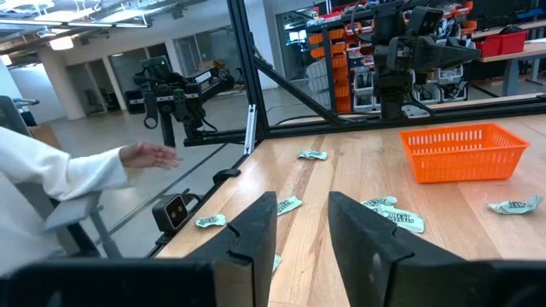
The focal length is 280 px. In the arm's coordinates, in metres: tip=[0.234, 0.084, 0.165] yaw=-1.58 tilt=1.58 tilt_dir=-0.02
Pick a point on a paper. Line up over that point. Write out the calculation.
Paper: pixel (508, 207)
Going straight down, the gripper lands: below the picture
Error right in the picture ≈ 0.247 m
Error up in the picture ≈ 0.196 m
Picture right, in the arm's axes = (cos(yaw), sin(yaw)) = (cos(-1.58), sin(-1.58)) = (-0.009, -1.000)
Picture up, in the arm's axes = (-sin(yaw), cos(yaw)) = (1.000, -0.009)
Move = error right × picture right + error up × picture up = 0.247 × (-0.009, -1.000) + 0.196 × (1.000, -0.009) = (0.194, -0.249) m
Goal = tip + move = (0.234, 0.084) + (0.194, -0.249) = (0.428, -0.165) m
Distance to move = √(0.194² + (-0.249)²) = 0.316 m
Lined up before moving (within 0.02 m)? 0.316 ≥ 0.02, so no
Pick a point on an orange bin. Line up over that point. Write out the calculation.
Orange bin: pixel (467, 153)
Going straight down, the gripper lands: below the picture
Error right in the picture ≈ 0.243 m
Error up in the picture ≈ 0.270 m
Picture right, in the arm's axes = (cos(yaw), sin(yaw)) = (cos(-1.58), sin(-1.58)) = (-0.009, -1.000)
Picture up, in the arm's axes = (-sin(yaw), cos(yaw)) = (1.000, -0.009)
Move = error right × picture right + error up × picture up = 0.243 × (-0.009, -1.000) + 0.270 × (1.000, -0.009) = (0.268, -0.245) m
Goal = tip + move = (0.234, 0.084) + (0.268, -0.245) = (0.502, -0.161) m
Distance to move = √(0.268² + (-0.245)²) = 0.363 m
Lined up before moving (within 0.02 m)? 0.363 ≥ 0.02, so no
